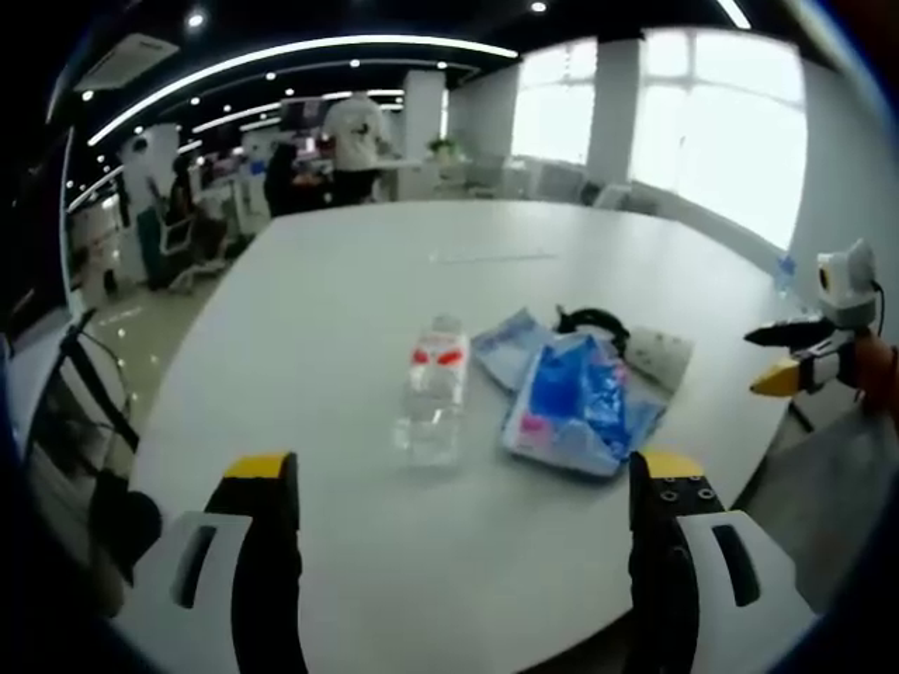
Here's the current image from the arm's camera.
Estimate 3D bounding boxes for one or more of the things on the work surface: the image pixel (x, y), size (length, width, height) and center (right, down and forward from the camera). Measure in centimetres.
- blue plastic package: [576, 406]; [14.7, 13.6, 6.0]; [13.3, 6.3, 23.8] cm

